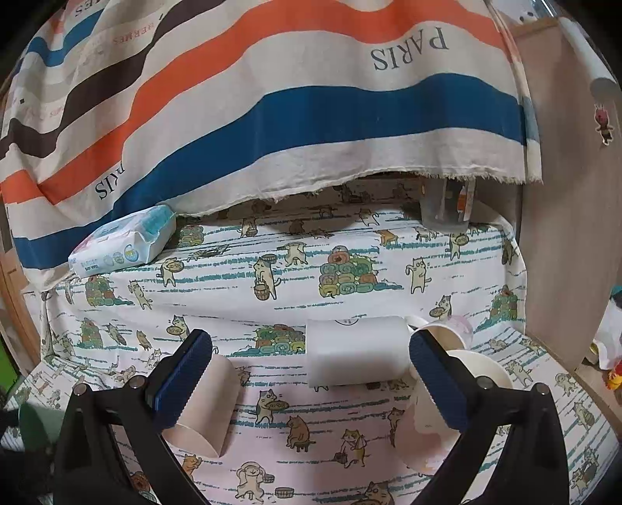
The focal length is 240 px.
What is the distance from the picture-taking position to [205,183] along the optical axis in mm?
290

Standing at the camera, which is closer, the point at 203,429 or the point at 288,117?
the point at 203,429

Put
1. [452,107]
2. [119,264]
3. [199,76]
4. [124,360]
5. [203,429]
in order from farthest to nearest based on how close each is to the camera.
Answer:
[124,360], [119,264], [199,76], [452,107], [203,429]

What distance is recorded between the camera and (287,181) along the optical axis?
0.22 metres

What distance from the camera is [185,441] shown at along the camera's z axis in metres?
0.15

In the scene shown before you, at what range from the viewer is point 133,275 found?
267 mm

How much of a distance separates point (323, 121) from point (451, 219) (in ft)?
0.65

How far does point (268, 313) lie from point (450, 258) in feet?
0.84

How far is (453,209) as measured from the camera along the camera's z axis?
10.23 inches

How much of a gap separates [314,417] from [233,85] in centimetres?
38.2

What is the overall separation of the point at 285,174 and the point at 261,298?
146 mm

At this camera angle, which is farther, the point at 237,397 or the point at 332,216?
the point at 332,216

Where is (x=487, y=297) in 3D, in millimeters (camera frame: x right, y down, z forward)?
(291, 58, 311)

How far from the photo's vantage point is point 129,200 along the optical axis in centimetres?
31.7

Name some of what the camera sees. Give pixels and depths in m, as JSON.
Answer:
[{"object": "white mug", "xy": [356, 352], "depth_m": 0.221}]

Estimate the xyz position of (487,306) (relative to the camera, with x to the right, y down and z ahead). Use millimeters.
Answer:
(295, 74, 314)

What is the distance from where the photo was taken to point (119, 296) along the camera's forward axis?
0.907 feet

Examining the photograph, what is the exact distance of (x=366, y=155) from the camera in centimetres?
25.4
